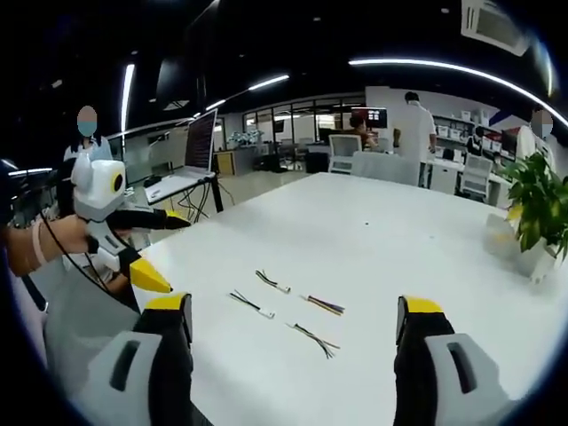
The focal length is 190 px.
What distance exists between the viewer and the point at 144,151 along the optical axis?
14.081ft

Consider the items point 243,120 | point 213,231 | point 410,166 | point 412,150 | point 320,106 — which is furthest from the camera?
point 243,120

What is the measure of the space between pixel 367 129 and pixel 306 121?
267.1 centimetres

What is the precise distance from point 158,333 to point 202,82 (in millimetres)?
890

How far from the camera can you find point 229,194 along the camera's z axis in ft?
11.377

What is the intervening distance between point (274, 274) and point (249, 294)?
0.069 metres

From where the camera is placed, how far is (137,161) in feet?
13.739

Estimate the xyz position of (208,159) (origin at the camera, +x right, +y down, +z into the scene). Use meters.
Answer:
(-0.300, -0.206, 0.612)

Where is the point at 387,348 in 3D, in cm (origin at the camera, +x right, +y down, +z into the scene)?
(13.8, 18.9, 19.0)

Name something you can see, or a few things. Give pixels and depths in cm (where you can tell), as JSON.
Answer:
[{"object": "potted plant", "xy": [532, 200]}, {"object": "open laptop", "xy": [200, 143], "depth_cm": 65.8}, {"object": "cables", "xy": [272, 280]}]

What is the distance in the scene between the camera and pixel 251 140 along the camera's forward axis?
5510mm

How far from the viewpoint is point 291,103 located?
205.20 inches

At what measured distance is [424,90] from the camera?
348.2cm

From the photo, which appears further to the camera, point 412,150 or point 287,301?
point 412,150

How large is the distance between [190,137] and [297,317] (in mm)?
875

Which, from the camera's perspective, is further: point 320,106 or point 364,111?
point 320,106

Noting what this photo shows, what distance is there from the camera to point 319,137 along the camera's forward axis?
16.734 ft

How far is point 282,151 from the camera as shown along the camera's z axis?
216.32 inches
